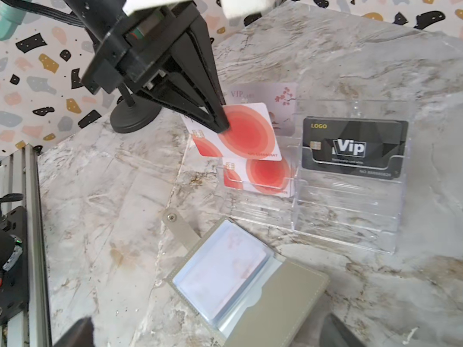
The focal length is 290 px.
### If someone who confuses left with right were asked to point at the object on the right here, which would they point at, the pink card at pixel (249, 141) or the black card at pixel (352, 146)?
the pink card

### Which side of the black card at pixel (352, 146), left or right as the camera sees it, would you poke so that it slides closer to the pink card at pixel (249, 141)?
right

